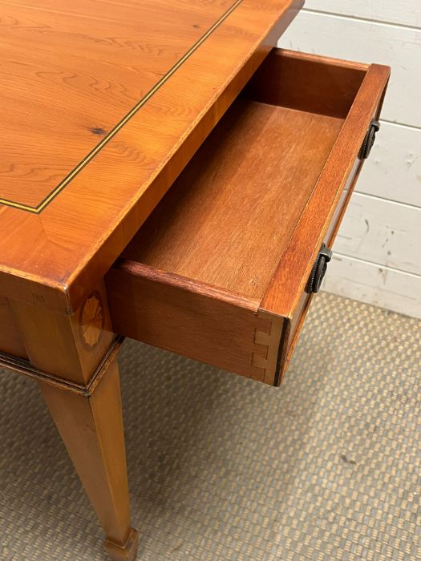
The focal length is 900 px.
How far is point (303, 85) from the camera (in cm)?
123.4
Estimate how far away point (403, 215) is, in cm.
155.1
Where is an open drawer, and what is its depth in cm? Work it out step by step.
Position in the image: (250, 219)
Endpoints: (173, 349), (342, 61)
Apparent span = sqrt((342 - 173)**2 + (349 - 61)**2) = 334 px
Actual span ~ 38.8 cm
Depth = focal length * actual span / apparent span = 900 * 38.8 / 334 = 104.6 cm
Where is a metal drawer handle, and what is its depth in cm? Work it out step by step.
Position in the image: (318, 269)
Endpoints: (309, 293), (326, 246)
Apparent span = sqrt((326 - 309)**2 + (293 - 246)**2) = 50 px
Actual span ~ 5.3 cm
Depth = focal length * actual span / apparent span = 900 * 5.3 / 50 = 95.4 cm
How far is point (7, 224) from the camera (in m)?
0.824
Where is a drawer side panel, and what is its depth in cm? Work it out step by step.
Position in the image: (191, 322)
Endpoints: (107, 288), (271, 354)
Apparent span = sqrt((271 - 107)**2 + (354 - 288)**2) = 177 px
Actual span ~ 17.9 cm
Depth = focal length * actual span / apparent span = 900 * 17.9 / 177 = 91.0 cm
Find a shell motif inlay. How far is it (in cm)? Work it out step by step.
Position in the image: (91, 320)
Endpoints: (90, 349), (93, 294)
Apparent span = sqrt((93 - 90)**2 + (349 - 294)**2) = 55 px
Actual span ~ 5.4 cm
Depth = focal length * actual span / apparent span = 900 * 5.4 / 55 = 88.4 cm
